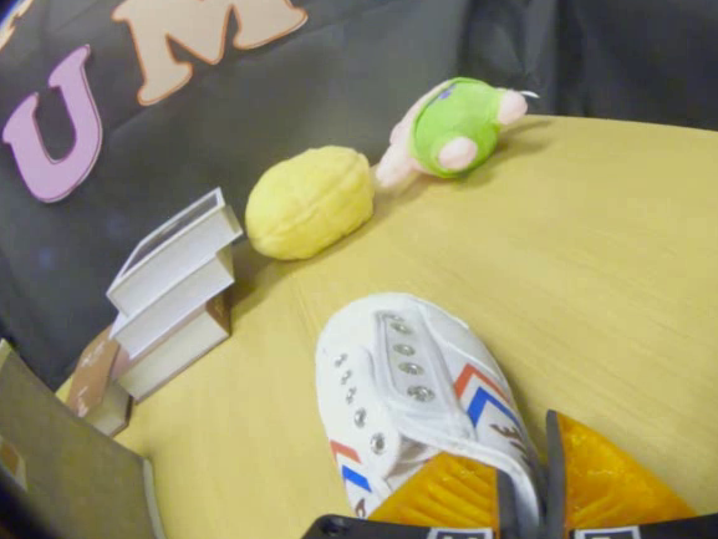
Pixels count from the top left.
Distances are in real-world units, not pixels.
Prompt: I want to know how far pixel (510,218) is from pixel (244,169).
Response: 25.6 inches

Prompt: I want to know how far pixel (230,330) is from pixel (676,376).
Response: 16.2 inches

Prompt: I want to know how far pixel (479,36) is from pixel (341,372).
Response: 35.9 inches

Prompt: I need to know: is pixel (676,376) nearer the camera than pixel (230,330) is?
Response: yes

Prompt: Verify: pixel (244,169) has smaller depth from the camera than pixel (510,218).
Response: no

